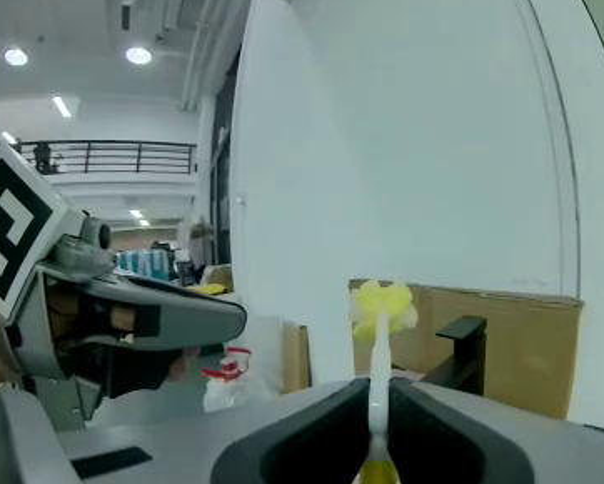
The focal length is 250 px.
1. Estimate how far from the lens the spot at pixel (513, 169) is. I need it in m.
Approximately 0.344 meters.
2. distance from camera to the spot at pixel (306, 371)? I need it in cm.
About 106.9 centimeters.
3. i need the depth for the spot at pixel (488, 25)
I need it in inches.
I'd estimate 14.1 inches.
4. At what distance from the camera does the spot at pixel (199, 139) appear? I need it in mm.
I'd say 6030 millimeters.
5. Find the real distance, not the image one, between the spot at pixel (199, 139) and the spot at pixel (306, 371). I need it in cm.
approx 632.7 centimeters
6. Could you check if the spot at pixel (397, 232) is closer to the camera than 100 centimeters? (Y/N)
Y
